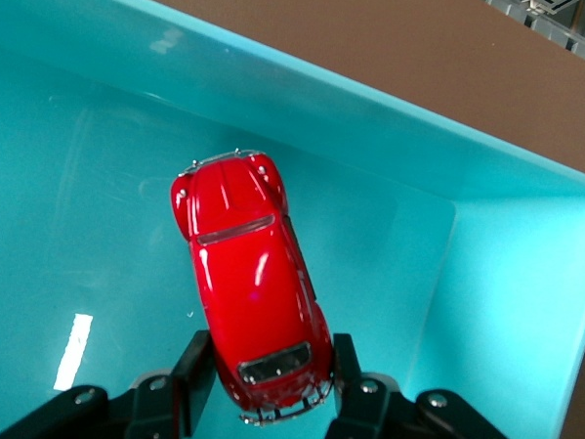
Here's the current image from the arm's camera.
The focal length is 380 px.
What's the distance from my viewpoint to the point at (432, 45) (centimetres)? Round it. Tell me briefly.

The point at (432, 45) sits about 25 centimeters away.

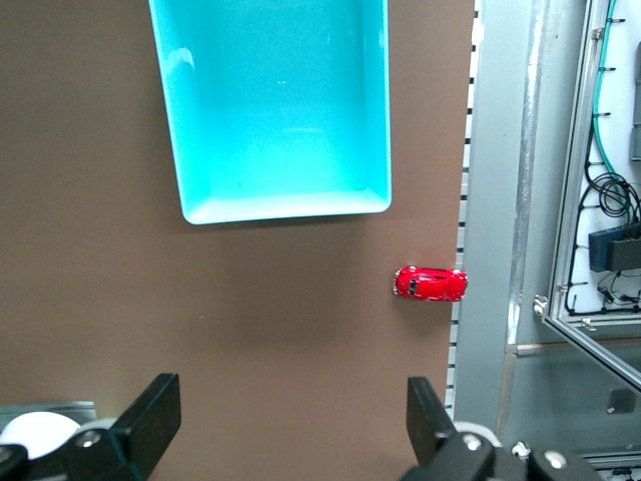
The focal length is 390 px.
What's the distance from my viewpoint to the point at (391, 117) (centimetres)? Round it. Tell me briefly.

The point at (391, 117) sits about 53 centimeters away.

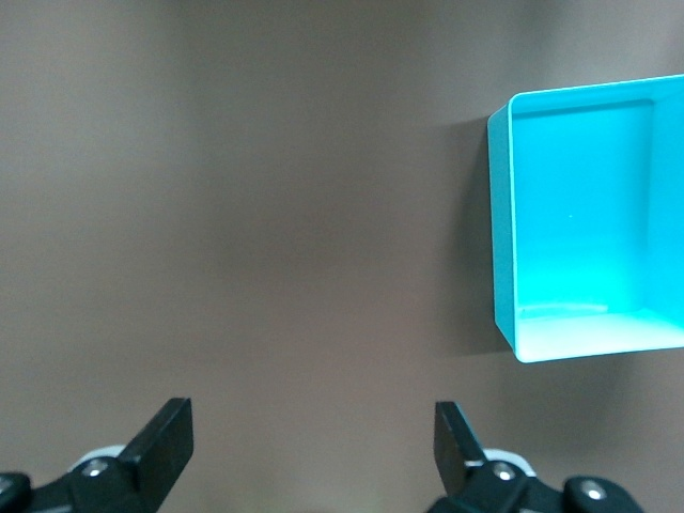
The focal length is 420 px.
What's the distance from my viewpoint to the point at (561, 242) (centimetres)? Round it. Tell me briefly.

The point at (561, 242) sits about 58 centimeters away.

